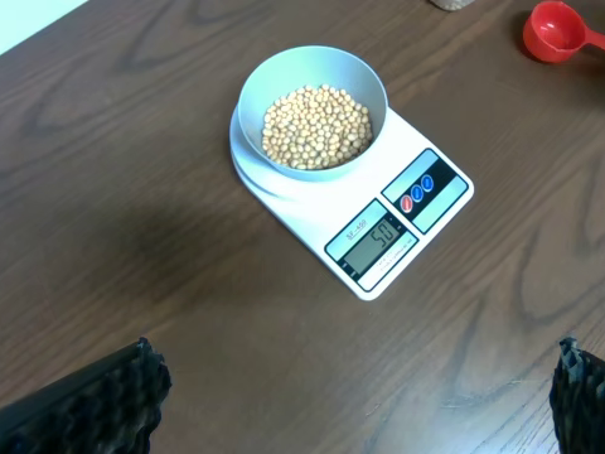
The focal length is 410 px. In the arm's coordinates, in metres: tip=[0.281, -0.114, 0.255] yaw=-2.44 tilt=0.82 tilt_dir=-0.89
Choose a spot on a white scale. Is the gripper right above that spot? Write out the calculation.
White scale: pixel (366, 218)
Where the gripper would land: (352, 379)
Gap right in the picture ≈ 0.009 m
Gap up in the picture ≈ 0.134 m
Picture right, in the arm's axes = (cos(yaw), sin(yaw)) = (cos(-2.44), sin(-2.44)) = (-0.764, -0.645)
Picture up, in the arm's axes = (-sin(yaw), cos(yaw)) = (0.645, -0.764)
Move = gap right × picture right + gap up × picture up = 0.009 × (-0.764, -0.645) + 0.134 × (0.645, -0.764) = (0.080, -0.108) m
Goal = tip + move = (0.281, -0.114) + (0.080, -0.108) = (0.361, -0.222) m
Distance to move = √(0.080² + (-0.108)²) = 0.134 m
Lined up (within 0.02 m)? 0.134 ≥ 0.02, so no
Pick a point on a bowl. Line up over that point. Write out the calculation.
Bowl: pixel (310, 64)
Where the gripper would land: (352, 379)
Gap right in the picture ≈ -0.042 m
Gap up in the picture ≈ 0.255 m
Picture right, in the arm's axes = (cos(yaw), sin(yaw)) = (cos(-2.44), sin(-2.44)) = (-0.764, -0.645)
Picture up, in the arm's axes = (-sin(yaw), cos(yaw)) = (0.645, -0.764)
Move = gap right × picture right + gap up × picture up = -0.042 × (-0.764, -0.645) + 0.255 × (0.645, -0.764) = (0.197, -0.168) m
Goal = tip + move = (0.281, -0.114) + (0.197, -0.168) = (0.478, -0.282) m
Distance to move = √(0.197² + (-0.168)²) = 0.259 m
Lined up before moving (within 0.02 m)? 0.259 ≥ 0.02, so no
